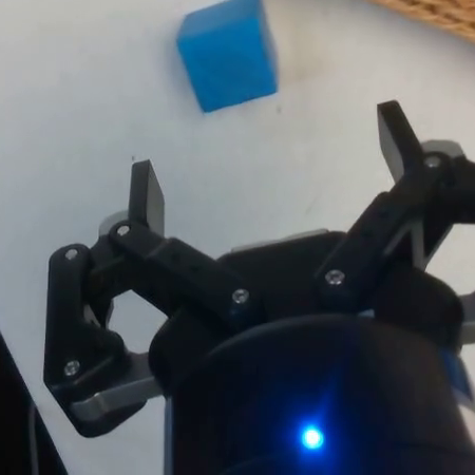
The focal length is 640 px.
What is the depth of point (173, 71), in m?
0.434
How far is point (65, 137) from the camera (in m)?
0.475
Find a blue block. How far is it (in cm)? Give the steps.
Pixel: (227, 52)
Endpoints: (213, 5), (243, 101)
Size in pixels = √((243 − 213)² + (101 − 5)²) = 101 px
Actual size ≈ 6.3 cm
Distance from the camera = focal length × actual size ÷ size in pixels = 640 × 6.3 ÷ 101 = 39.9 cm
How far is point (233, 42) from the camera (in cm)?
36.7
